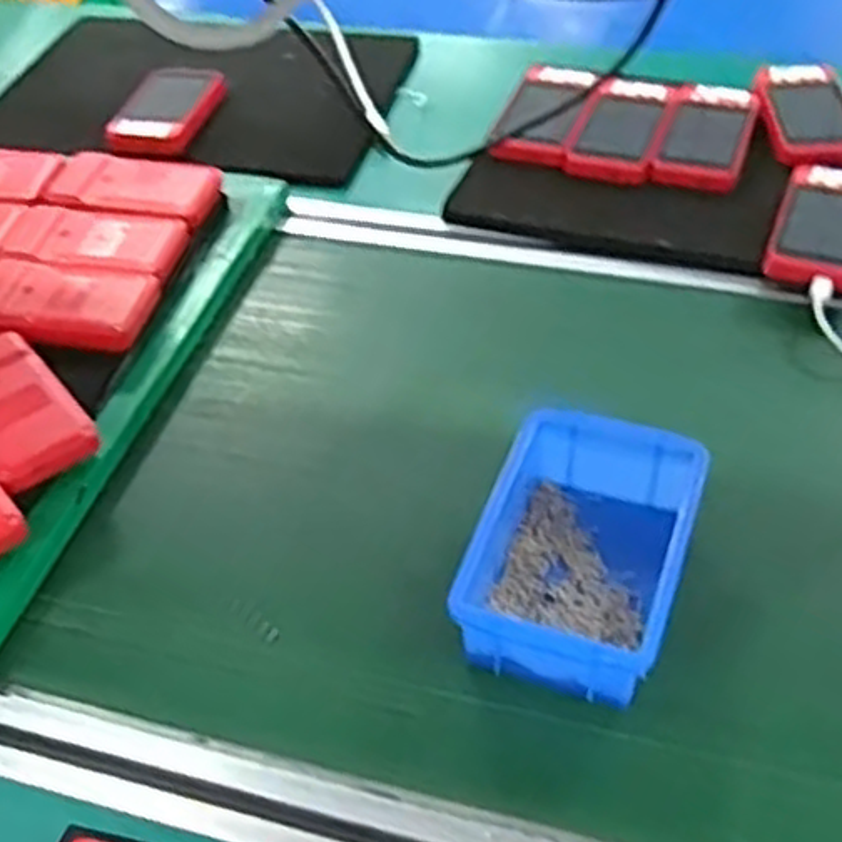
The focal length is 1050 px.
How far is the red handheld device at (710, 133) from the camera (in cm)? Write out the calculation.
Edge pixels: (720, 86), (689, 188)
Physical size ≈ 8.2 cm
Apparent size = √((720 − 689)² + (188 − 86)²) = 107 px
Depth = focal length × physical size / apparent size = 1050 × 8.2 / 107 = 80.5 cm
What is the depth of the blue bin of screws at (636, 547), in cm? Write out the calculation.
Edge pixels: (623, 420), (543, 684)
Physical size ≈ 14.1 cm
Apparent size = √((623 − 543)² + (684 − 420)²) = 276 px
Depth = focal length × physical size / apparent size = 1050 × 14.1 / 276 = 53.6 cm
